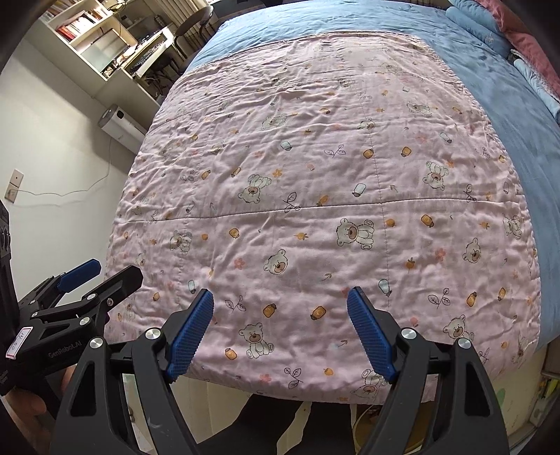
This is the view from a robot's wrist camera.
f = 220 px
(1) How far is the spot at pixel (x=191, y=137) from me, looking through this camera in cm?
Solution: 49 centimeters.
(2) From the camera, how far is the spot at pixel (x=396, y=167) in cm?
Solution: 31 centimeters.
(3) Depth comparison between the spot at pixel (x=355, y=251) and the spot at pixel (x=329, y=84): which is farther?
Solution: The spot at pixel (x=329, y=84).
